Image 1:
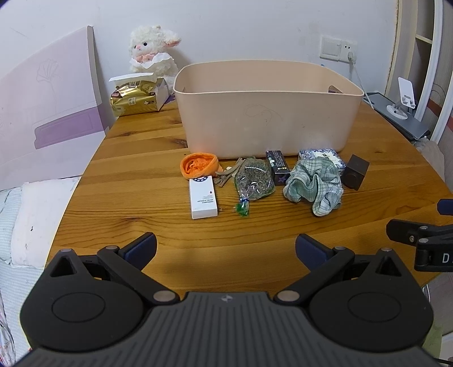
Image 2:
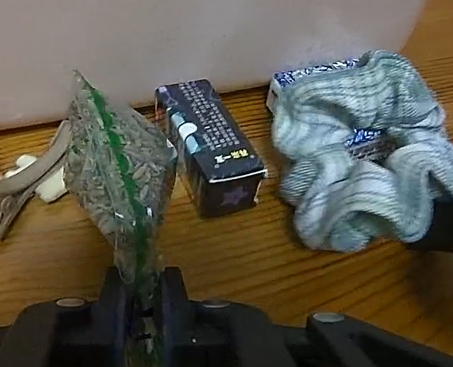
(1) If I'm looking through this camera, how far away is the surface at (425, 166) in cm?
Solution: 16.4cm
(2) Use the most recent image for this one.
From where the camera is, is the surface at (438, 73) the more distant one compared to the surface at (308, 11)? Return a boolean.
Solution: true
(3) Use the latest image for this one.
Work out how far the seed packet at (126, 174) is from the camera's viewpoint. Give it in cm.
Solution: 12.7cm
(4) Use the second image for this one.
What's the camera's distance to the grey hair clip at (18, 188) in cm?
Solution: 17.5cm
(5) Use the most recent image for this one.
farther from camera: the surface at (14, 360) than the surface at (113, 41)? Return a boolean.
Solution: false
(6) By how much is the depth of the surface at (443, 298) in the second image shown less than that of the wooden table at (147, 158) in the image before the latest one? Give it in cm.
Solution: 15.6cm
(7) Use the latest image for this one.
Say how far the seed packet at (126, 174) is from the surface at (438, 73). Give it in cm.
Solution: 22.5cm
